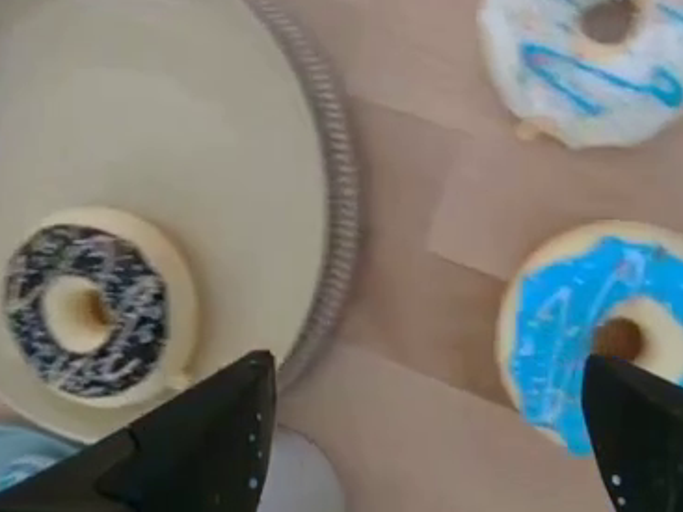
Which sideways direction, left or right, would bring the gripper nearer to the white-iced donut near (590, 92) as the camera sees it?

right

Which of the white-iced donut near (590, 92) or the light-blue-iced donut near (618, 272) survives longer if the picture is cropped upward from its bottom?

the white-iced donut

Should the gripper head left in the camera's view if it wants to get sideways closer to the white-iced donut near (590, 92)?

no

Should a person facing the camera turn right to look at the light-blue-iced donut near (618, 272)?

no

